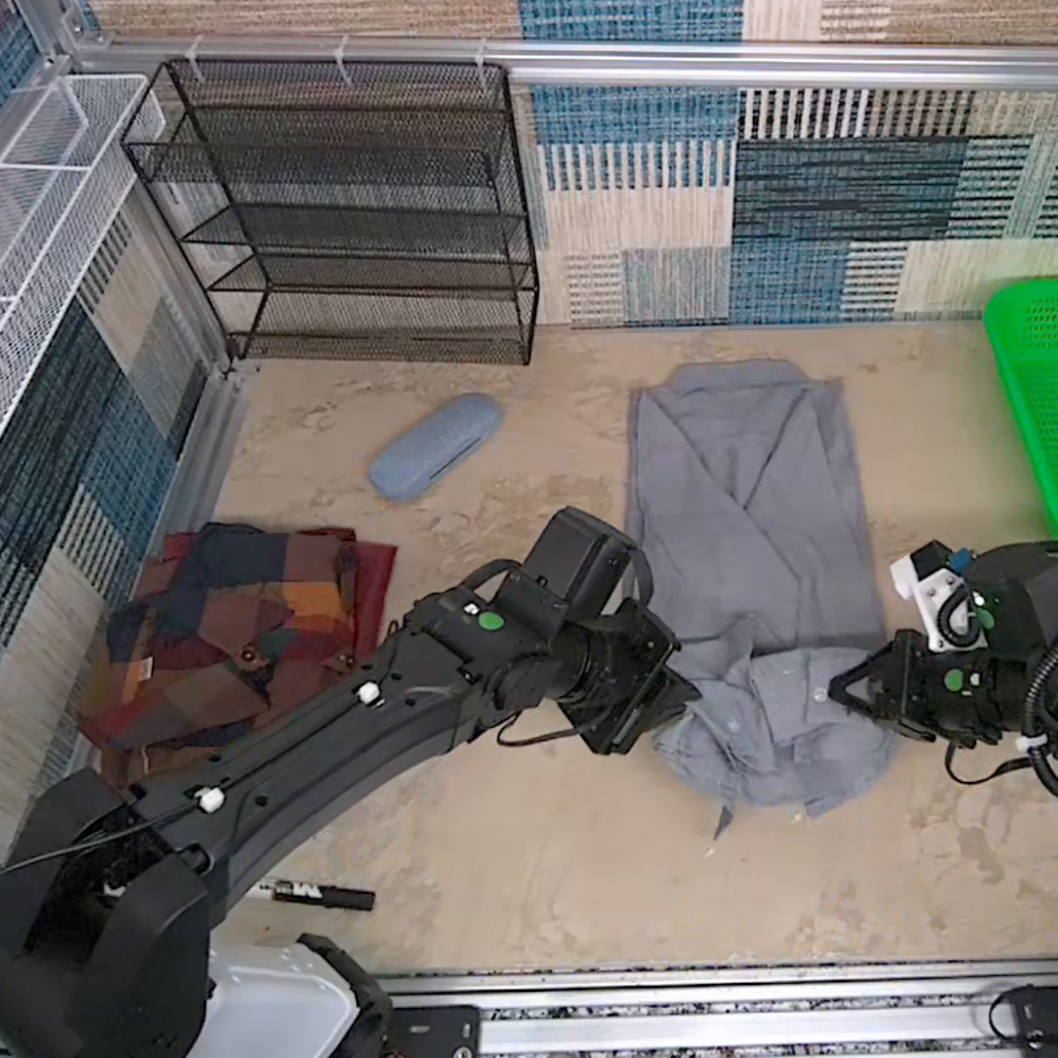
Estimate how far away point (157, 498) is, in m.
1.137
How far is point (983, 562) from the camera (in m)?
0.686
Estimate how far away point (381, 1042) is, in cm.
67.8
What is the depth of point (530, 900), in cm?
82.7
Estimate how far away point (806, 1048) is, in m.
0.766
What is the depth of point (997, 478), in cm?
110.2
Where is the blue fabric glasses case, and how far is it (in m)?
(460, 427), 1.115 m
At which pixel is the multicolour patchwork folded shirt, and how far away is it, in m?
(153, 643), 0.919 m
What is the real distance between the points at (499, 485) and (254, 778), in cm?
62.8
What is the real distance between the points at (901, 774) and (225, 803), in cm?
60.3
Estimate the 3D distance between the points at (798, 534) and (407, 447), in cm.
43.7
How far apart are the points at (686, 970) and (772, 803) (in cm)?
15.5
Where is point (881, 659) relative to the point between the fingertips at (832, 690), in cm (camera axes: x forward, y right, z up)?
-4.2, 3.0, 3.4
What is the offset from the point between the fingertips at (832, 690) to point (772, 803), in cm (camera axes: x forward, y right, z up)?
-0.3, -4.9, -9.1
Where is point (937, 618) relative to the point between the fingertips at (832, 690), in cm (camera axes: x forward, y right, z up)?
-6.3, 6.7, 7.0
